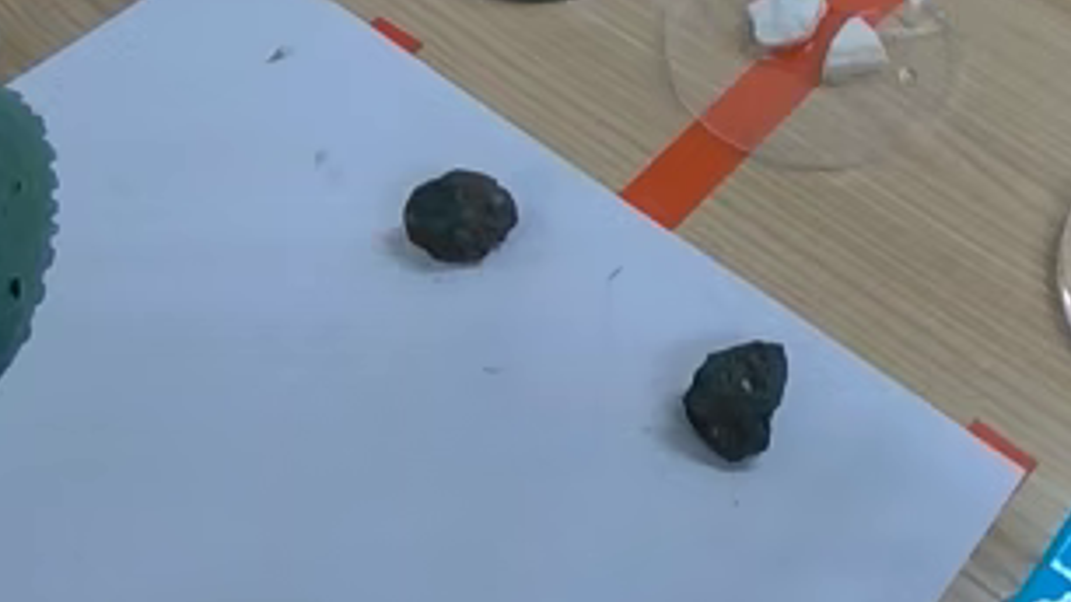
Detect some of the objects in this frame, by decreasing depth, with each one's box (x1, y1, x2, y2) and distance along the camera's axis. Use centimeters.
- white rock: [822, 18, 889, 84], 41.7 cm
- dark rock: [402, 172, 518, 266], 36.4 cm
- dark rock: [682, 343, 788, 462], 33.2 cm

